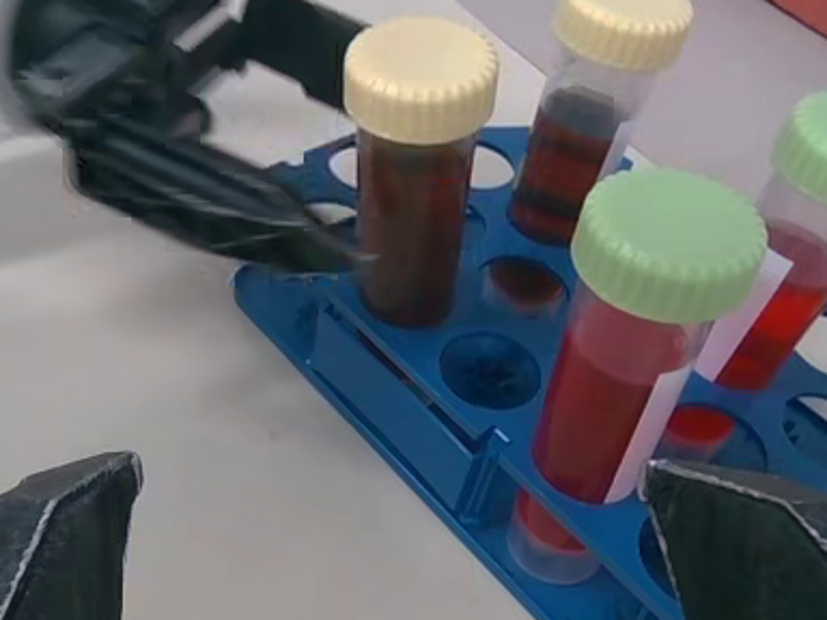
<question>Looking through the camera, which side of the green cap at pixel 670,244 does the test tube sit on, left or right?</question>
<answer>left</answer>
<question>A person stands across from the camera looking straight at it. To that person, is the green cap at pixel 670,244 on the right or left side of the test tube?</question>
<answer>left</answer>
